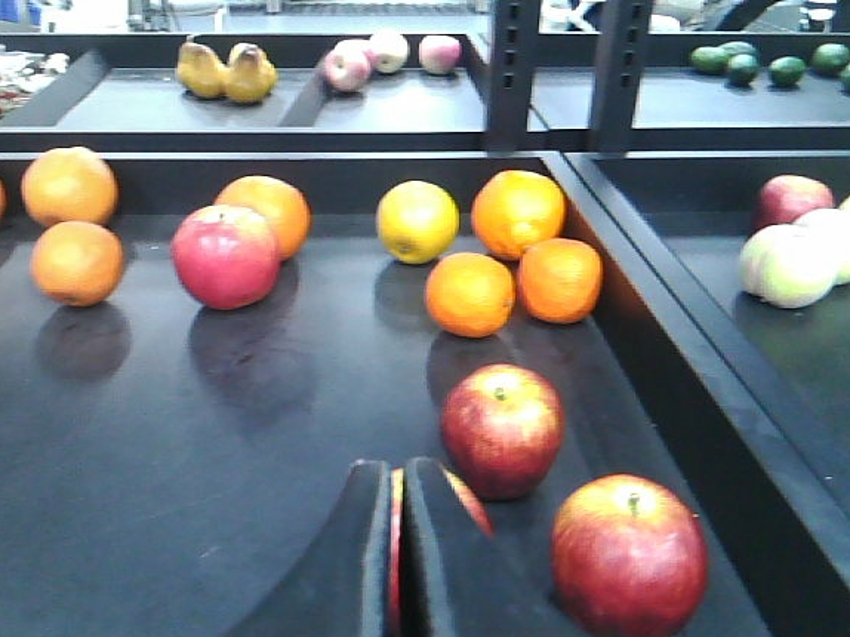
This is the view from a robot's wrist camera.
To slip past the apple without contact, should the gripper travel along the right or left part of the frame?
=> left
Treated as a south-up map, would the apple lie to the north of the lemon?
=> yes
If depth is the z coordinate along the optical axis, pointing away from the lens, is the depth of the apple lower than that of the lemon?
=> yes
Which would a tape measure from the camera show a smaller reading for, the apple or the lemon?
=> the apple
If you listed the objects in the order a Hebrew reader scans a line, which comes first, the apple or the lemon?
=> the apple
